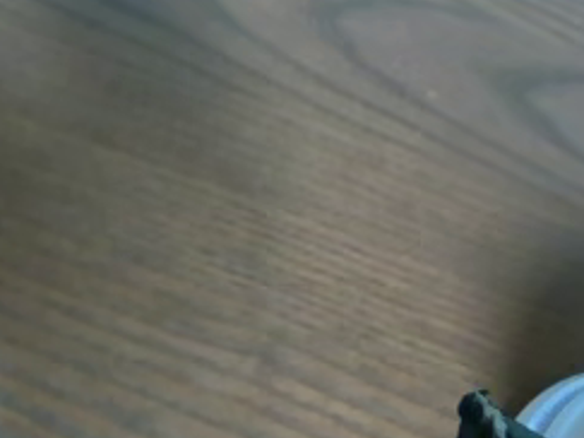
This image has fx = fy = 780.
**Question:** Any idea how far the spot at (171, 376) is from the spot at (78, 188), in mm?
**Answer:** Approx. 88 mm.

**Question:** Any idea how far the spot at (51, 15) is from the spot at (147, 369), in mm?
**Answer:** Approx. 165 mm.

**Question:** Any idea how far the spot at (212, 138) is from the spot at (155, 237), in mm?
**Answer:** Approx. 56 mm.

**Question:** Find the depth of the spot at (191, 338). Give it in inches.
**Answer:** Approx. 13.0 in.

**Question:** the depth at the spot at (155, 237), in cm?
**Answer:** Approx. 33.5 cm.

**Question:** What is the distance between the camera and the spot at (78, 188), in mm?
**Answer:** Approx. 326 mm.

